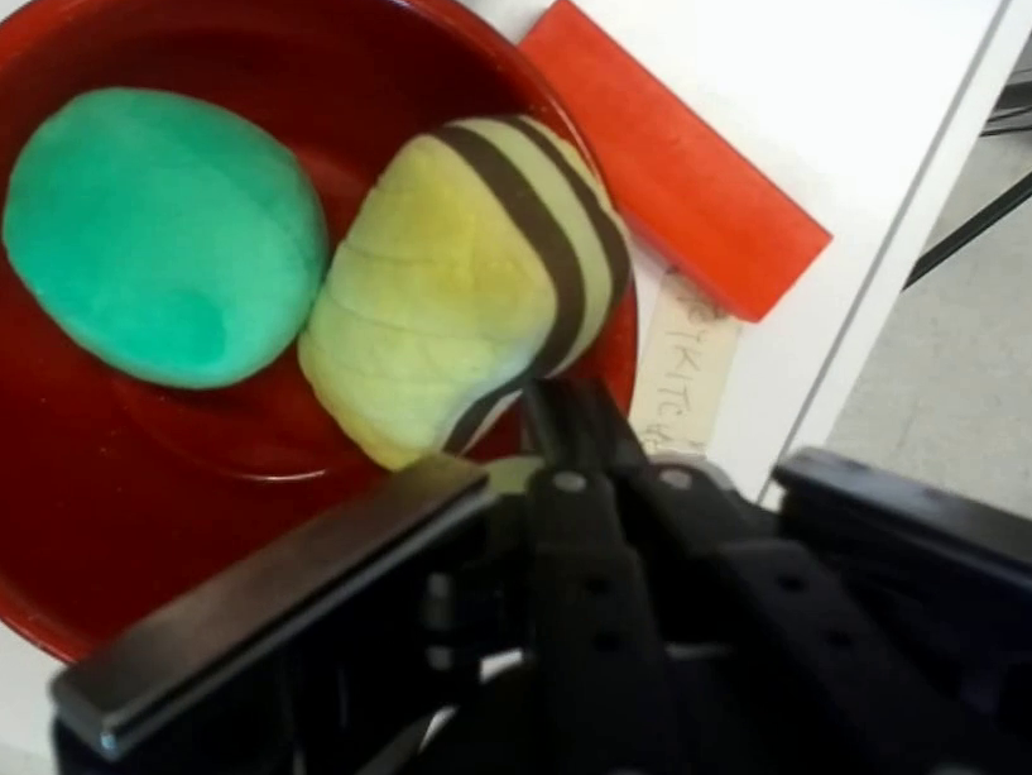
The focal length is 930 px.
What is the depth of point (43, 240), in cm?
18.1
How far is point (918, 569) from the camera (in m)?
0.109
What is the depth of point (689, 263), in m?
0.234
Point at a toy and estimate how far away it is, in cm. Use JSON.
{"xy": [478, 285], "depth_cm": 16.0}
